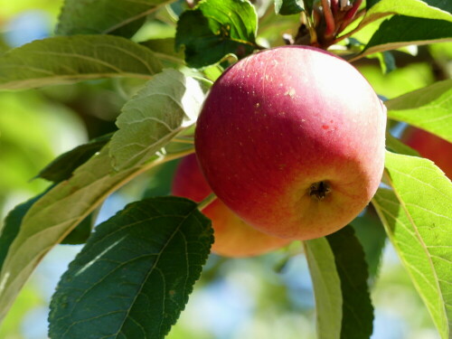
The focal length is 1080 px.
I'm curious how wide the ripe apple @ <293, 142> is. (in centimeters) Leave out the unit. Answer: 7.0
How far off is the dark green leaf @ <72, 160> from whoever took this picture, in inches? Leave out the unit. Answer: 18.7
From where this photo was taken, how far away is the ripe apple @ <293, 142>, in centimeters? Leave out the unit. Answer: 37.7
